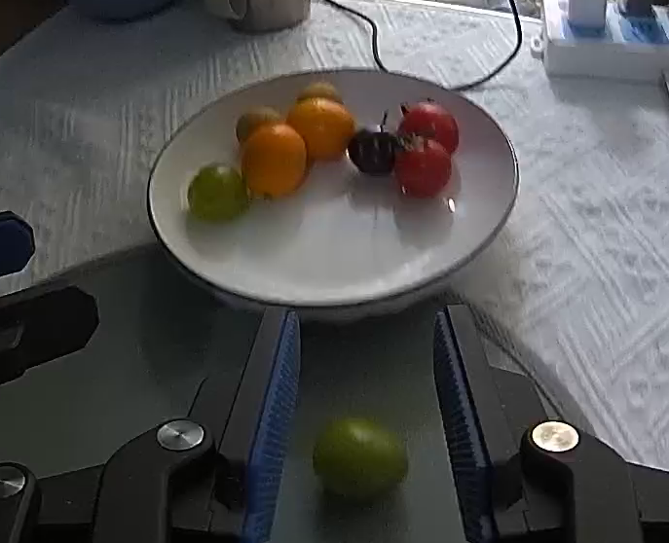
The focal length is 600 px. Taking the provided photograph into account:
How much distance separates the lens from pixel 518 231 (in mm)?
282

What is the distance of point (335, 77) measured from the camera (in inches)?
13.30

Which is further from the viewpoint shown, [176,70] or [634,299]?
[176,70]

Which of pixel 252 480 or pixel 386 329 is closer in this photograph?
pixel 252 480

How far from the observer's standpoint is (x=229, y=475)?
80mm

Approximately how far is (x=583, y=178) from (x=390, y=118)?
0.11 meters

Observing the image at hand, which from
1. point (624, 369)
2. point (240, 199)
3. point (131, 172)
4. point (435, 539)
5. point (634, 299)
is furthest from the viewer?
point (131, 172)

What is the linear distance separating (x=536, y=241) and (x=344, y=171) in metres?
0.10

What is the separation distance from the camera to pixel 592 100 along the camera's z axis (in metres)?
0.34

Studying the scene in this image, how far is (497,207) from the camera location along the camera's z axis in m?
0.26

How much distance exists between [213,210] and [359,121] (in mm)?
105

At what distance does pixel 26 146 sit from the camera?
1.184 feet

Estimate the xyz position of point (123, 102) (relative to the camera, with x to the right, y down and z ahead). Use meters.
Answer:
(-0.148, -0.112, 0.385)

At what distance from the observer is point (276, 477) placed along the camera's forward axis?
9.2 cm

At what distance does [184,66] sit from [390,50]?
0.492 ft

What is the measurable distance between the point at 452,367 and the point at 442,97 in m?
0.24

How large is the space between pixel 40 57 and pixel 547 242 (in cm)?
41.6

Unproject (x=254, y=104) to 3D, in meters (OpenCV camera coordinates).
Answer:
(-0.046, -0.094, 0.330)

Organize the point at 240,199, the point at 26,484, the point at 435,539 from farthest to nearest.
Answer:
1. the point at 240,199
2. the point at 435,539
3. the point at 26,484

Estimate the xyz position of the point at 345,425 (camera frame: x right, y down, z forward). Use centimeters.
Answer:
(0.3, 5.2, 19.6)

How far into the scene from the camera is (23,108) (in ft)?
1.28

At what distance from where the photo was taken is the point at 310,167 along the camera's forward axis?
31.5 centimetres

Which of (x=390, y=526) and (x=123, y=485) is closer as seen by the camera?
(x=123, y=485)
